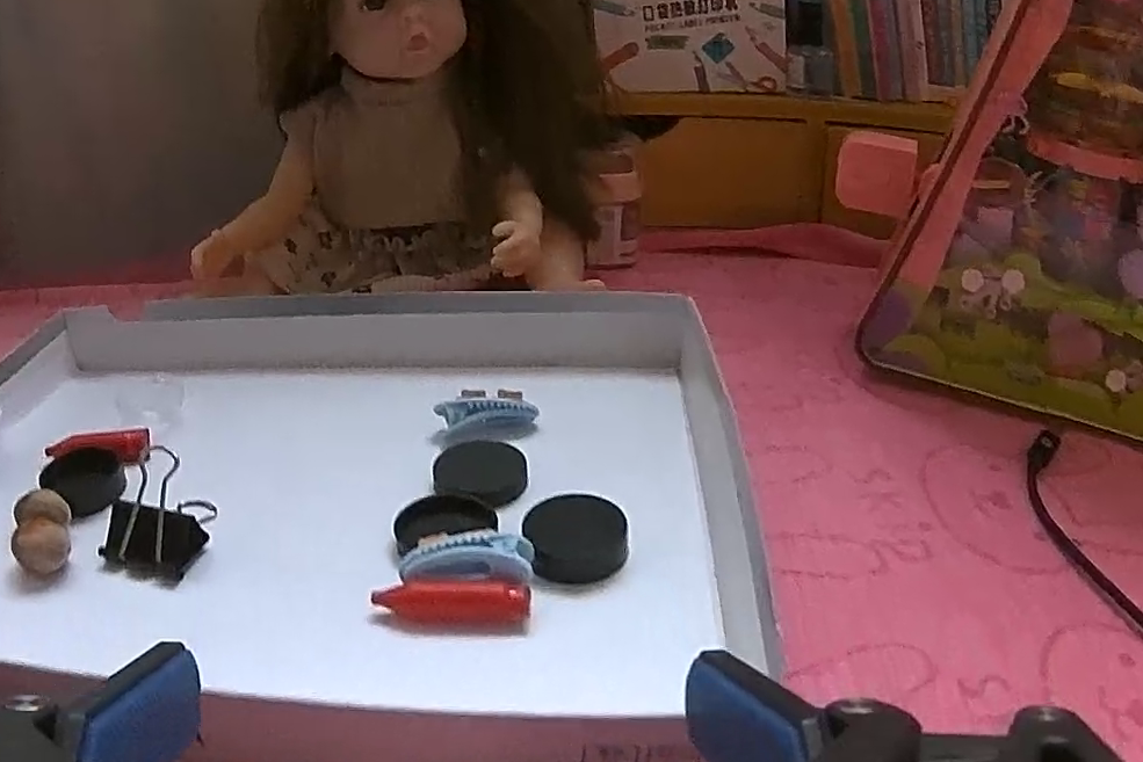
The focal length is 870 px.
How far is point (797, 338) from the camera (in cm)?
38.8
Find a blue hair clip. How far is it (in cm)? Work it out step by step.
Location: (476, 553)
Edges: (404, 554), (531, 558)
Size in pixels = sqrt((531 - 404)**2 + (558 - 554)**2) = 127 px
Real size ~ 3.7 cm
Distance from the camera = focal length * real size / size in pixels = 870 * 3.7 / 127 = 25.3 cm
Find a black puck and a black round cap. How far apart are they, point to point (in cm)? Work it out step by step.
Black puck: at (579, 532), depth ~ 26.2 cm
Black round cap: at (438, 512), depth ~ 28.7 cm
Difference in the image plane ~ 4.4 cm
Depth difference = 28.7 - 26.2 = 2.5 cm
Total distance = sqrt(difference in the image plane**2 + depth difference**2) = sqrt(4.4**2 + 2.5**2) = 5.1 cm
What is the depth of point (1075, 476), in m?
0.28
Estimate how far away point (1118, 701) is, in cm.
18.9
